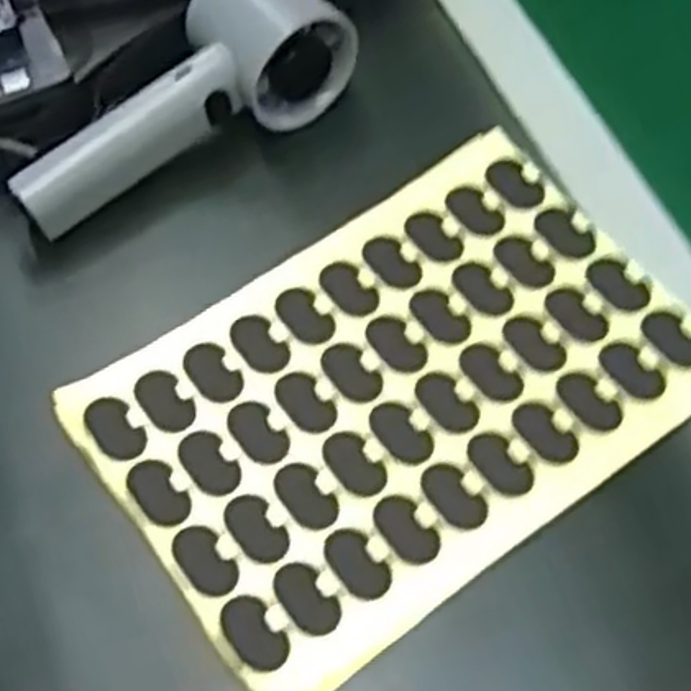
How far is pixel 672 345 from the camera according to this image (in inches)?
16.32

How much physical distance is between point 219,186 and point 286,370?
10.8 cm

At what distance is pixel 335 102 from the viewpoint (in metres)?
0.491

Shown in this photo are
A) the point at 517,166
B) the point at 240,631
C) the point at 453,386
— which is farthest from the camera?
the point at 517,166

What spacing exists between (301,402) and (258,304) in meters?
0.047

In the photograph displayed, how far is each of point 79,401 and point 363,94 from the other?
197 millimetres

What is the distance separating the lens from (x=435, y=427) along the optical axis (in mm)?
403

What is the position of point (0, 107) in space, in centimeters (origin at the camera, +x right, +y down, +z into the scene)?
(-14.8, -10.2, 45.6)

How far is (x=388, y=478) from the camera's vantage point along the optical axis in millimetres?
395

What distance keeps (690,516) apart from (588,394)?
0.059 meters

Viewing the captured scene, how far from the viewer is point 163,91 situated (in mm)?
448

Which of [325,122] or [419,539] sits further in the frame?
[325,122]

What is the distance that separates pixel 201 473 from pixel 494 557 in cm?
11.4

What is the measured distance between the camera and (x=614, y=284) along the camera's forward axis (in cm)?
42.9

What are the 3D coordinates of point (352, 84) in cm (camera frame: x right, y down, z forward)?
(0.3, -12.1, 49.2)

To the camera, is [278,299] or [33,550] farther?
[278,299]

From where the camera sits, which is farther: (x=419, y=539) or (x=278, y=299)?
(x=278, y=299)

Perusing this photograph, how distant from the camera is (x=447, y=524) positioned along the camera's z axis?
15.17 inches

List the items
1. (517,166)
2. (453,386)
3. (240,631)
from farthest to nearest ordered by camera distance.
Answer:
(517,166) → (453,386) → (240,631)

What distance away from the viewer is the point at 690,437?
398 mm

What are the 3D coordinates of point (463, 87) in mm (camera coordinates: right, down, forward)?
(54, -116, 478)

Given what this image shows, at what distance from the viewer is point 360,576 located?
1.236ft

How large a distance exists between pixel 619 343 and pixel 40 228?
24.3cm
